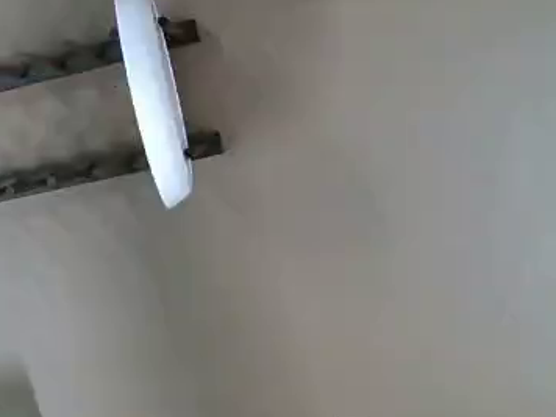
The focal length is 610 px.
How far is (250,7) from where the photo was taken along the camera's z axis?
563 mm

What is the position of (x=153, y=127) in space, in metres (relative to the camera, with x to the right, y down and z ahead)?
(-0.085, -0.056, 0.407)

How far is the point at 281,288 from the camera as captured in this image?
60.7 centimetres

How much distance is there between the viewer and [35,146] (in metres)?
0.583

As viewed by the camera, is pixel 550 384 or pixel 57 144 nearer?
pixel 57 144

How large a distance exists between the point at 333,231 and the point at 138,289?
205 millimetres

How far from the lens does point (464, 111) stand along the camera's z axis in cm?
58.0

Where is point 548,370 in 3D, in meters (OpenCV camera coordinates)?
(0.260, 0.158, 0.621)

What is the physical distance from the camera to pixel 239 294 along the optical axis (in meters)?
0.608

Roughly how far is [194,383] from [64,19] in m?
0.389

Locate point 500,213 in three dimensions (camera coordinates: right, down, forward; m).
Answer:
(0.205, 0.005, 0.595)

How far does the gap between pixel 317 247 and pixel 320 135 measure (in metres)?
0.109

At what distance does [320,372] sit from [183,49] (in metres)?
0.348

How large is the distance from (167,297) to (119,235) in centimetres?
8.1

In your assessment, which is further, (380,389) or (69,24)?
(380,389)

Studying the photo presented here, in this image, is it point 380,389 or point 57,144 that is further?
point 380,389

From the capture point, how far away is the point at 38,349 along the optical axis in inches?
24.31

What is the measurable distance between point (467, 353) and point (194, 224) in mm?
296

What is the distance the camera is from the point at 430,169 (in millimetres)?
588

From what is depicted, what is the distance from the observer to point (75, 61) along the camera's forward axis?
0.560 metres

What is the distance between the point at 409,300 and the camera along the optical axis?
0.609m
